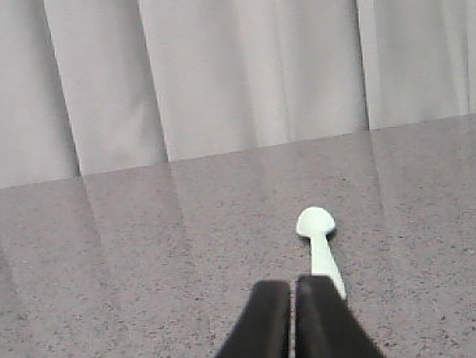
Must the jaws be moved left so they line up with the spoon? Reply YES or NO.
NO.

how much further forward from the gripper tips to the spoon
Use a full sentence.
Ignoring sideways offset, the spoon is ahead of the fingertips along the tool axis by 36.9 cm.

